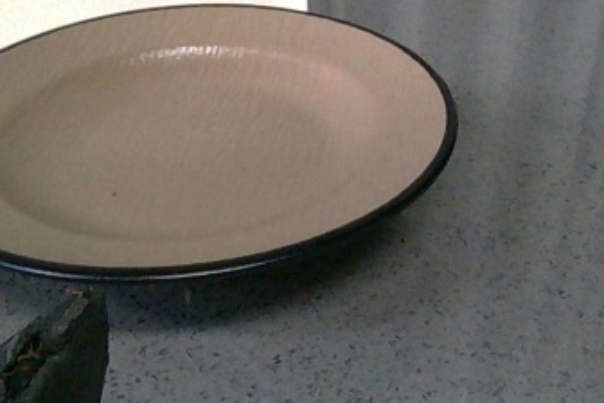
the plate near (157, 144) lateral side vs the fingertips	left
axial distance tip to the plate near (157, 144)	21.2 centimeters
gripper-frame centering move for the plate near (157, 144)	left by 8.6 centimeters, down by 9.5 centimeters
